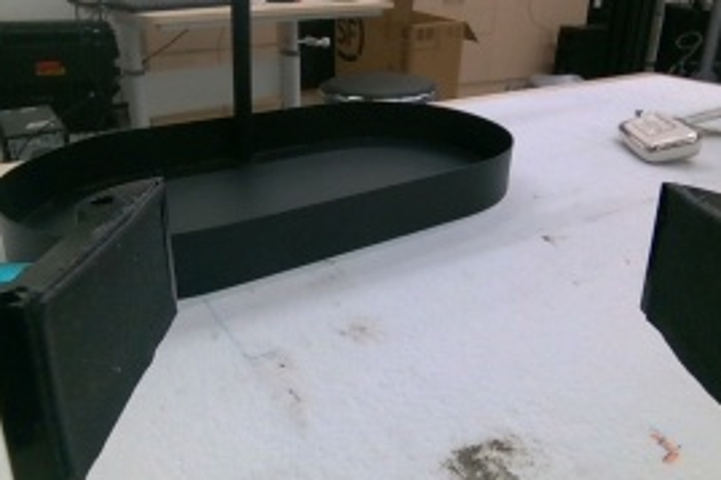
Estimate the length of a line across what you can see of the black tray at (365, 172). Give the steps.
Actual span: about 25.2 cm
Edge pixels: (3, 234), (508, 167)
Span in pixels = sqrt((508 - 3)^2 + (234 - 167)^2) = 509 px
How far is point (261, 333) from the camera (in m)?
0.223
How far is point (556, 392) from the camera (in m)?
0.195
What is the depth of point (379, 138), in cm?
44.1
